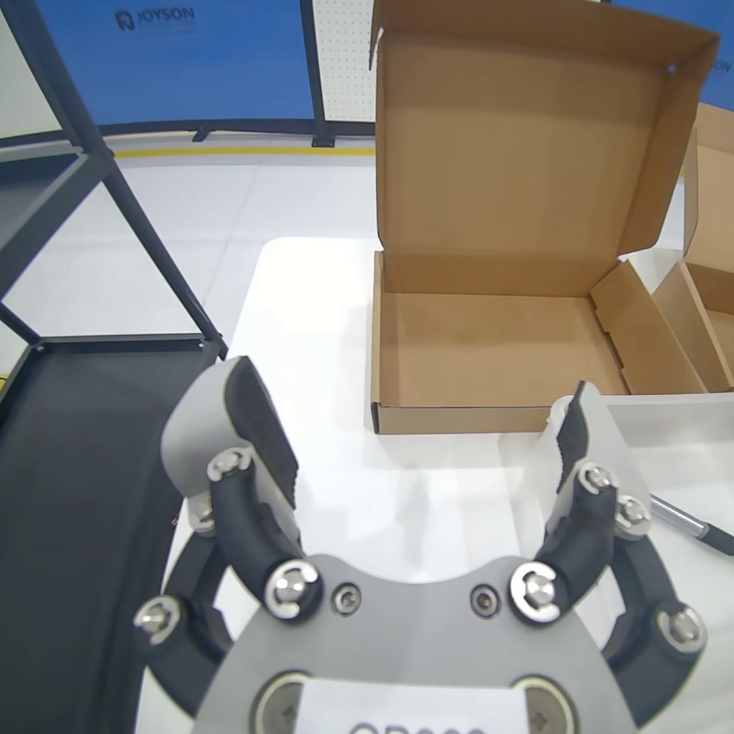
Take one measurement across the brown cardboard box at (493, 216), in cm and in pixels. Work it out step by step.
Actual size ≈ 32.1 cm
Edges: (378, 216), (664, 217)
Apparent size = √((664 - 378)² + (217 - 216)²) = 286 px
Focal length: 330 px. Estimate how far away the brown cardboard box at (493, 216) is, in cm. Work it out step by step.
Depth = focal length · actual size / apparent size = 330 · 32.1 / 286 = 37.0 cm
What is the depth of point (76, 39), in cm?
150.6
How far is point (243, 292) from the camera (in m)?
1.327
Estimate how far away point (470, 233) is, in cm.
39.3
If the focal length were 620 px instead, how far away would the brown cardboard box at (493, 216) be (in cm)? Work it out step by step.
Depth = focal length · actual size / apparent size = 620 · 32.1 / 286 = 69.6 cm
